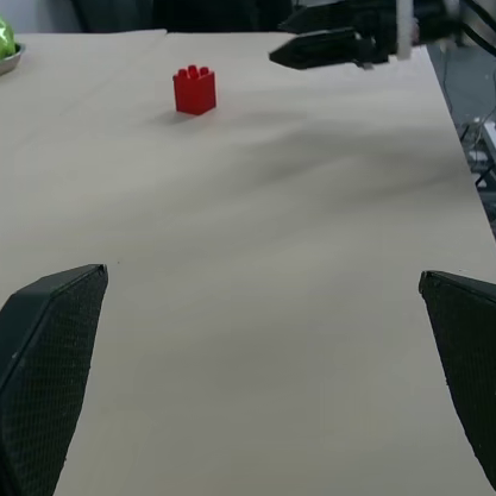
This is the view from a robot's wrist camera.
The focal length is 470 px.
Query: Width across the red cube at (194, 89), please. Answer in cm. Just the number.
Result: 4.2
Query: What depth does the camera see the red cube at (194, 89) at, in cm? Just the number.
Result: 46.6
